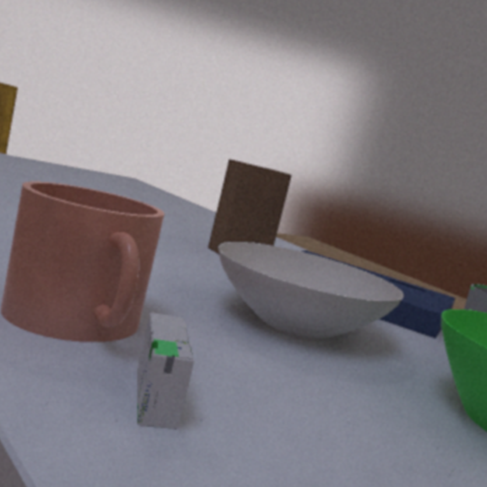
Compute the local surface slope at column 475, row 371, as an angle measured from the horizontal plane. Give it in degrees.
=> 62
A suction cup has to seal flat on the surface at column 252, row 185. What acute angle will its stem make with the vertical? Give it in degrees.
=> 90
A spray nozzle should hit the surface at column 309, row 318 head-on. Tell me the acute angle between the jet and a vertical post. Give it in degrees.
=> 44
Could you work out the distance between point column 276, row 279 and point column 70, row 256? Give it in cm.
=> 15.3
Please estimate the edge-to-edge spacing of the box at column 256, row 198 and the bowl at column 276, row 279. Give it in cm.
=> 16.9
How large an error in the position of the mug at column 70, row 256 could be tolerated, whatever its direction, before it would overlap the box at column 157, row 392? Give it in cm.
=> 1.4
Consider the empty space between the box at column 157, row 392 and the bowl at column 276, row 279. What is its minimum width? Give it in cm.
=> 11.1
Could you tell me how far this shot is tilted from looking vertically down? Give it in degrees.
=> 81
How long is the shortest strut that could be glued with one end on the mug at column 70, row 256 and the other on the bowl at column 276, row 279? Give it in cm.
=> 7.0
